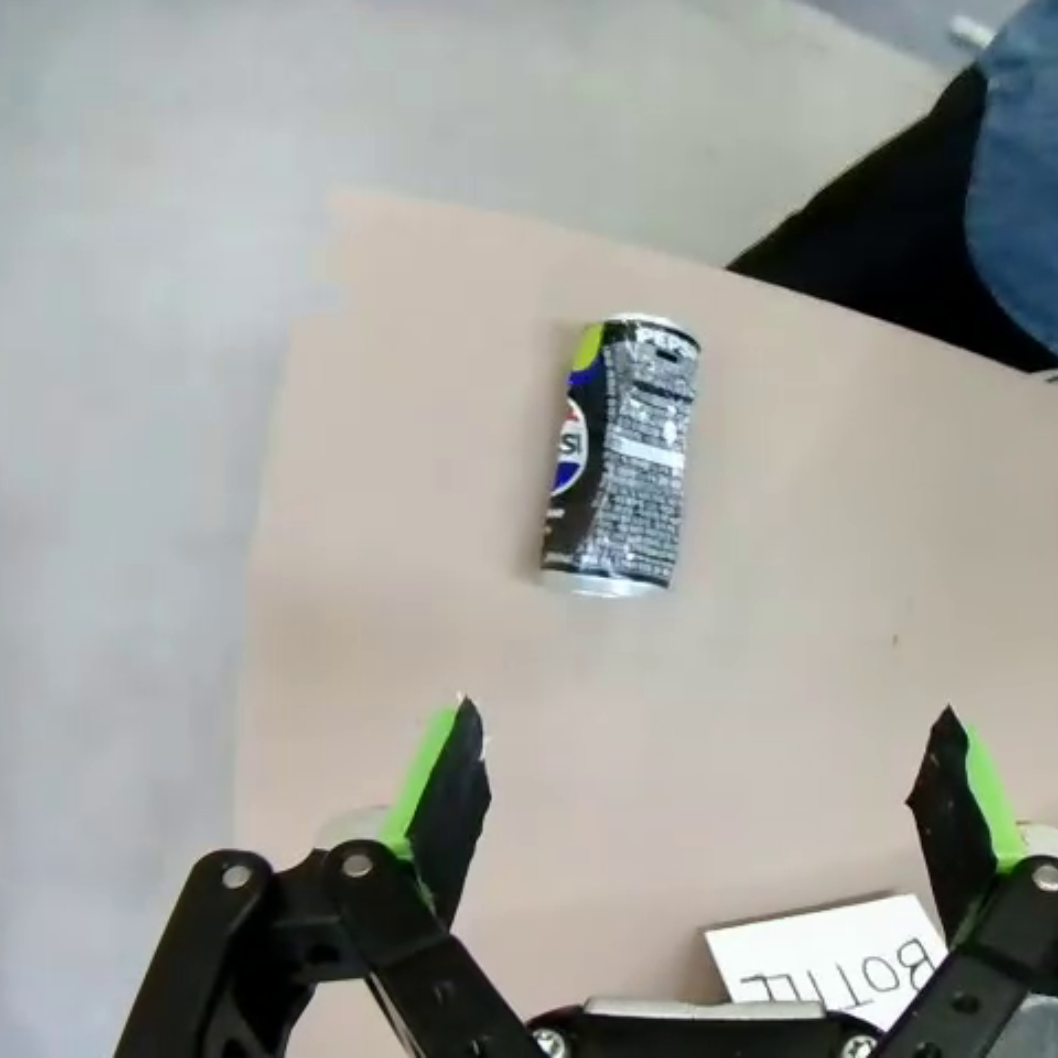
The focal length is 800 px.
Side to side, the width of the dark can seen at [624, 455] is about 2 in.
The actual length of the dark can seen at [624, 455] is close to 4 in.
